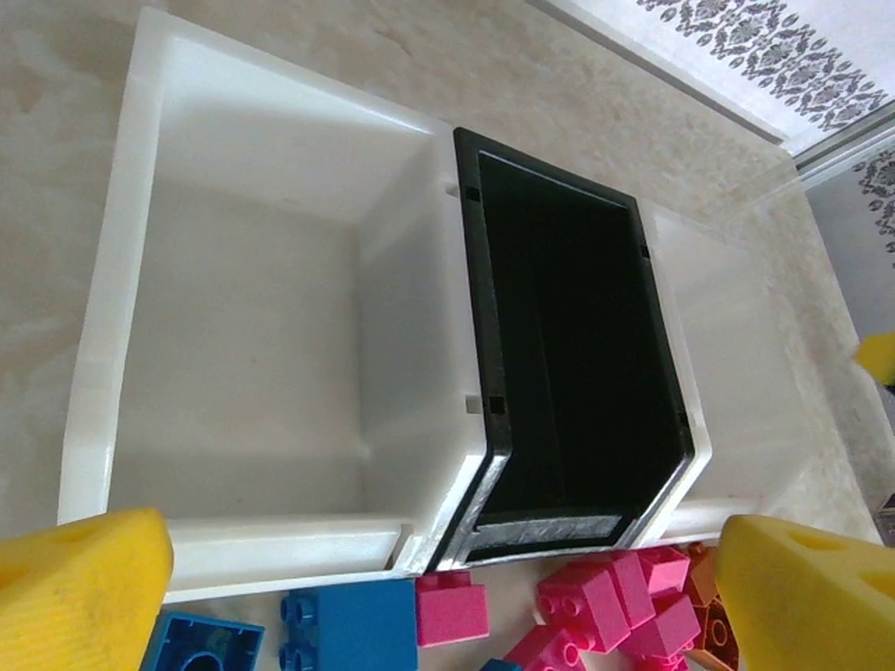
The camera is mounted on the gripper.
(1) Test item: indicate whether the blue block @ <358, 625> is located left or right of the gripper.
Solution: left
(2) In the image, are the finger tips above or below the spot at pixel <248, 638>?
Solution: above
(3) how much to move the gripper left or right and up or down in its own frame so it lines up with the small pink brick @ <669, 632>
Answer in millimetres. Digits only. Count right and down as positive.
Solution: 113, 178
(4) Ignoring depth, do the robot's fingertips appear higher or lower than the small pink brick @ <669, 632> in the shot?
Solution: higher
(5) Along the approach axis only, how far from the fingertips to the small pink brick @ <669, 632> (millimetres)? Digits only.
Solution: 111
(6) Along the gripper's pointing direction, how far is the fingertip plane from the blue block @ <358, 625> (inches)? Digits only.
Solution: 2.3
